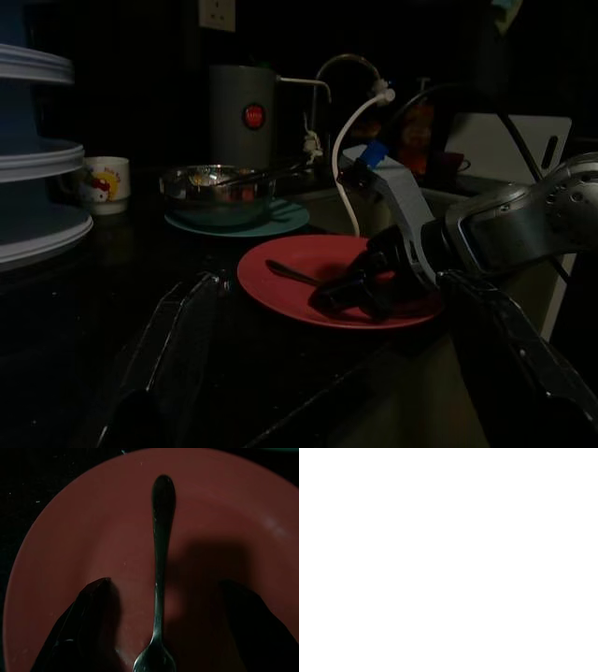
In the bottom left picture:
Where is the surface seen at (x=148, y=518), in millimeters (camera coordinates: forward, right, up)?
(117, -1, 24)

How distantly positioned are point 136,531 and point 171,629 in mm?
61

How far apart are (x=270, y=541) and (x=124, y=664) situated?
11.5 centimetres

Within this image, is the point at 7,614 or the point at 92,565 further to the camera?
the point at 92,565

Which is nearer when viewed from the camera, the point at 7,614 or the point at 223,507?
the point at 7,614

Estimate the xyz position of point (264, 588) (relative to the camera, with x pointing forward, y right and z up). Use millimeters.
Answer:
(113, 69, -19)

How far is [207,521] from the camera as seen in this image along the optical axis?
0.127 metres

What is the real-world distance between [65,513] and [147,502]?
5.2 cm

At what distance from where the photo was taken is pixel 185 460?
0.126 meters

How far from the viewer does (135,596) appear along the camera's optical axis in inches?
4.20

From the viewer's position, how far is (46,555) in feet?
0.348

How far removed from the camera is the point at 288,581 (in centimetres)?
11.2

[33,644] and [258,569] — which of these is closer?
[33,644]

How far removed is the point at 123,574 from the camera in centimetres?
11.2

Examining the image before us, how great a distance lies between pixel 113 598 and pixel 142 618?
0.019 m

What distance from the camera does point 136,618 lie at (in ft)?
0.336

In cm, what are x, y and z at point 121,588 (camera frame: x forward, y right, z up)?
(10.8, -1.6, -1.8)

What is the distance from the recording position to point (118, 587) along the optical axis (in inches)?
4.26

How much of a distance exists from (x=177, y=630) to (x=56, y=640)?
0.192ft

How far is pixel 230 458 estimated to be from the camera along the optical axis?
4.85 inches

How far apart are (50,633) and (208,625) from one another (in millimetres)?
79
